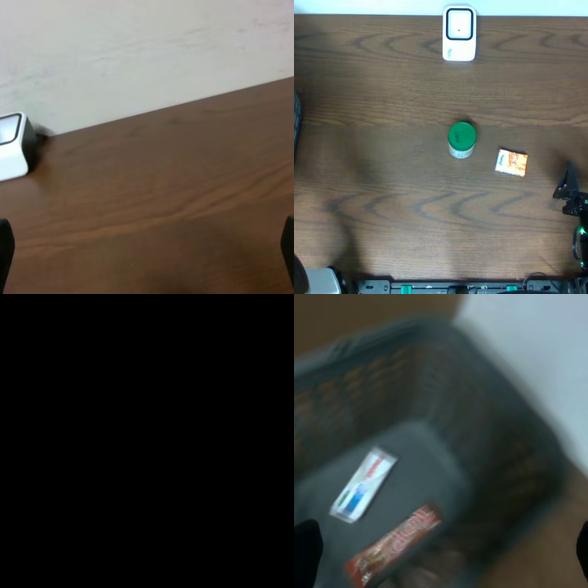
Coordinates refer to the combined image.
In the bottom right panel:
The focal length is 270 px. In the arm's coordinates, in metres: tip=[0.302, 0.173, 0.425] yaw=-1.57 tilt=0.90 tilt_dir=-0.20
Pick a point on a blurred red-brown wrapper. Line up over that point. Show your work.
Blurred red-brown wrapper: pixel (395, 538)
Spot straight below the gripper: (388, 554)
Gap right in the picture ≈ 0.009 m
Gap up in the picture ≈ 0.025 m
Picture right, in the arm's axes = (cos(yaw), sin(yaw)) = (cos(-1.57), sin(-1.57)) = (0.001, -1.000)
Picture up, in the arm's axes = (-sin(yaw), cos(yaw)) = (1.000, 0.001)
Move = gap right × picture right + gap up × picture up = 0.009 × (0.001, -1.000) + 0.025 × (1.000, 0.001) = (0.025, -0.009) m
Target = tip + move = (0.302, 0.173) + (0.025, -0.009) = (0.327, 0.164) m
Length of the move = √(0.025² + (-0.009)²) = 0.027 m
Lined up before moving (within 0.02 m)? 0.027 ≥ 0.02, so no
